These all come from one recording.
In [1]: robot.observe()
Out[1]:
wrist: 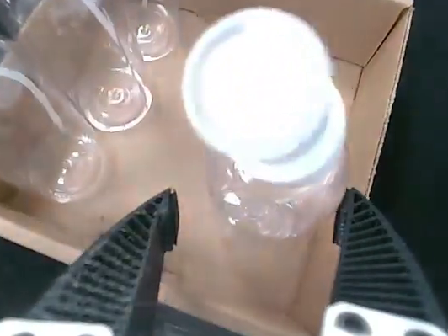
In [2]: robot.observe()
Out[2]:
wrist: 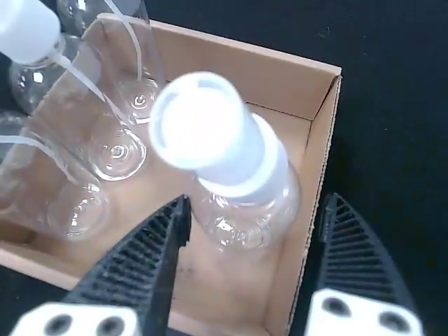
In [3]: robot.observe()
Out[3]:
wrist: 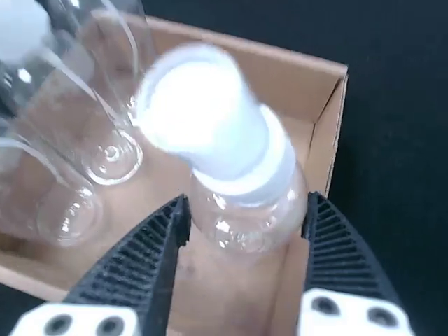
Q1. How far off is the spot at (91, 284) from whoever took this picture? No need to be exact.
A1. 3 inches.

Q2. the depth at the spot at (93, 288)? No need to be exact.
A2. Its depth is about 3 inches.

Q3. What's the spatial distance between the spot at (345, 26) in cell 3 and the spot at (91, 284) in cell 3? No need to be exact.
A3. ~10 inches

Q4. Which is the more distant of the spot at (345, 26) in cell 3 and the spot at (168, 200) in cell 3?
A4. The spot at (345, 26) in cell 3 sits farther back.

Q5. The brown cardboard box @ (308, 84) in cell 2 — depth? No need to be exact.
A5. About 7 inches.

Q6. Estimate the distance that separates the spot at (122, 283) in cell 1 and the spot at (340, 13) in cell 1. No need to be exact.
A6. Just about 6 inches.

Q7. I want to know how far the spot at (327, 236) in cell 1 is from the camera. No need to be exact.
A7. I'd say 6 inches.

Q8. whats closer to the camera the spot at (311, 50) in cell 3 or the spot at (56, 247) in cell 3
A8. Should be the spot at (56, 247) in cell 3.

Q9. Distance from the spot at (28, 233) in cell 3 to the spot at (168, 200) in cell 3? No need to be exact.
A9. Approximately 3 inches.

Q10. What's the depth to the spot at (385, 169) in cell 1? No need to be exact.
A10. It's about 8 inches away.

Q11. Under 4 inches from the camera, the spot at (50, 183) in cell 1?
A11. No.

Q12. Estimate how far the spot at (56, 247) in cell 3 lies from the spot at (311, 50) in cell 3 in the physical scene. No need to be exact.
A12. About 8 inches.

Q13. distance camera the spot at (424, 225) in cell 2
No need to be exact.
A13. Depth: 8 inches.

